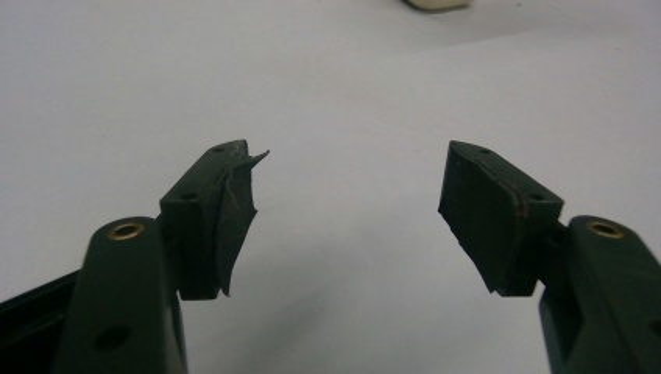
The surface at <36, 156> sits 15.7 cm from the camera.
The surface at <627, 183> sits 20.1 cm from the camera.
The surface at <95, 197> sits 14.8 cm from the camera.
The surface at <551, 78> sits 26.4 cm from the camera.
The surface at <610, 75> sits 28.0 cm from the camera.
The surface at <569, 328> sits 6.6 cm from the camera.
